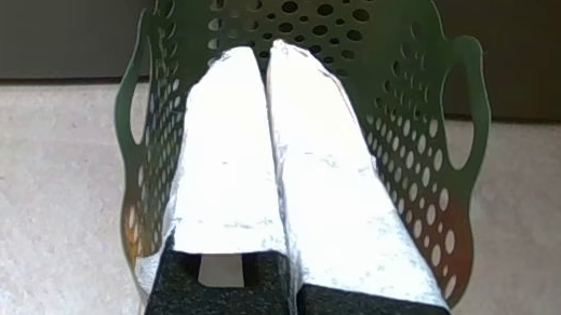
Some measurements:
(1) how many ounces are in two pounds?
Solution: 32 ounces
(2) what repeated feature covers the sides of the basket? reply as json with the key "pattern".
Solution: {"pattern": "rows of oval holes"}
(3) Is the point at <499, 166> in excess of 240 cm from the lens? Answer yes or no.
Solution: no
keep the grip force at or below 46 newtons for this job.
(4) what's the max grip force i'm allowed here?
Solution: the grip force can go up to 46 newtons.
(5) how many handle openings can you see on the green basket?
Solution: two handle openings
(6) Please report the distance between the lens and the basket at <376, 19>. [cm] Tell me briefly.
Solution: Close to 78.8 cm.
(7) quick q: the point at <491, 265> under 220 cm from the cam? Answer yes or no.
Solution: yes
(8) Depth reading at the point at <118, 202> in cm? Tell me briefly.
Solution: Close to 90.0 cm.
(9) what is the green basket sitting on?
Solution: the green basket is sitting on a pale floor.
